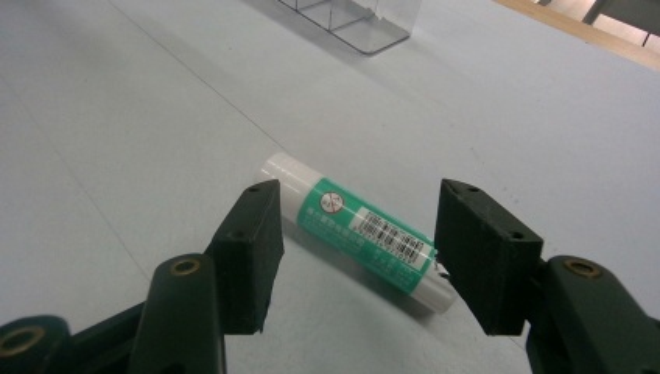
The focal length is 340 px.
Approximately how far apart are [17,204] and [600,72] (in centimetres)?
40.3

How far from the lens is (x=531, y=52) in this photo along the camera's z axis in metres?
0.29

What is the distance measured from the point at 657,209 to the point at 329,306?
0.20 metres

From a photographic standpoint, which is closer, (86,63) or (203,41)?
(86,63)

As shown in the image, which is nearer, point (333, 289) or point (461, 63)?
point (333, 289)

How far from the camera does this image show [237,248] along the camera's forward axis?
0.219 feet

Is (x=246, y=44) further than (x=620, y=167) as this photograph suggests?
Yes

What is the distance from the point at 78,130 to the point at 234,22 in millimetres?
146

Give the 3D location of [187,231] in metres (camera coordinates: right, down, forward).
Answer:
(-0.066, 0.021, 0.156)

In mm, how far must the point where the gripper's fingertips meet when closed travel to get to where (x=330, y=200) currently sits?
32

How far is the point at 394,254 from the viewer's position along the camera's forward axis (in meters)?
0.13

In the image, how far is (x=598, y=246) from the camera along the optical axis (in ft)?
0.57

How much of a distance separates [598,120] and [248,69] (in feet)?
0.82

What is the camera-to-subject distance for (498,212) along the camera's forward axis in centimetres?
7.9

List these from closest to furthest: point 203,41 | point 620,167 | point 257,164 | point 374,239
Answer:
point 374,239
point 257,164
point 620,167
point 203,41

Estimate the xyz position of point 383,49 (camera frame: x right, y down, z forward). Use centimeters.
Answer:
(4.3, -10.9, 26.9)

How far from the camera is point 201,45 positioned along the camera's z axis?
248 millimetres

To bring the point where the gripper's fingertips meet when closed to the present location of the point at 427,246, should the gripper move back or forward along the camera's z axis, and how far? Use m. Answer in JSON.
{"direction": "forward", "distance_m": 0.022}

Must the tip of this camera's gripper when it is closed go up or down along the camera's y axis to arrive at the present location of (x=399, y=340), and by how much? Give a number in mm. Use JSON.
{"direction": "down", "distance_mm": 56}

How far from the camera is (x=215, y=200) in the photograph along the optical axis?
0.17m

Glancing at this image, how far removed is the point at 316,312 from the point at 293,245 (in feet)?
0.11

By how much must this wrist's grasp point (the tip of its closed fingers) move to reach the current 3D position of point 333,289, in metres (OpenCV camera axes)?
(-0.007, 0.038, 0.034)

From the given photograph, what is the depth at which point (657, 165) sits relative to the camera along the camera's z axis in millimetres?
216

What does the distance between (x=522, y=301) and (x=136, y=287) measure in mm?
139

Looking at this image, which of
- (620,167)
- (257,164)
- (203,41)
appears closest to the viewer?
(257,164)

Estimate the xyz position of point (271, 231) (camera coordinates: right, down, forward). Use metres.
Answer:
(-0.014, 0.011, 0.082)

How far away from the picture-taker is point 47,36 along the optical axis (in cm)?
23.7
